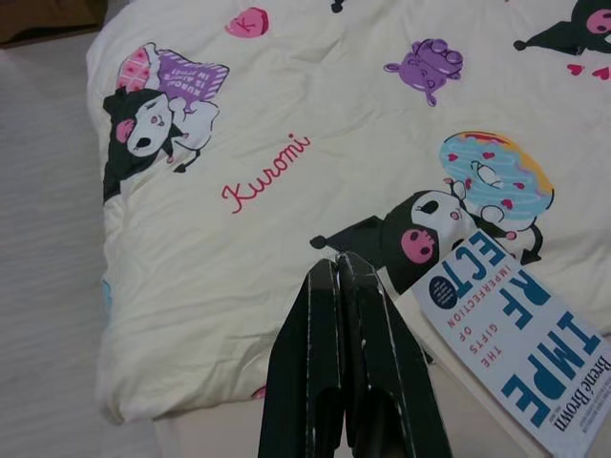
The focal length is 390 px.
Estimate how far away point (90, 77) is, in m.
0.654
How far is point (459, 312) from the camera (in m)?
0.390
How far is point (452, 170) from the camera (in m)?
0.479
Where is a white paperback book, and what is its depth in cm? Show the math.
Pixel: (539, 360)
Opposite edges: (474, 393), (566, 306)
Size in pixels = sqrt((566 - 474)^2 + (393 - 306)^2) = 127 px
Actual size ≈ 13.5 cm
Distance = focal length * actual size / size in pixels = 390 * 13.5 / 127 = 41.5 cm
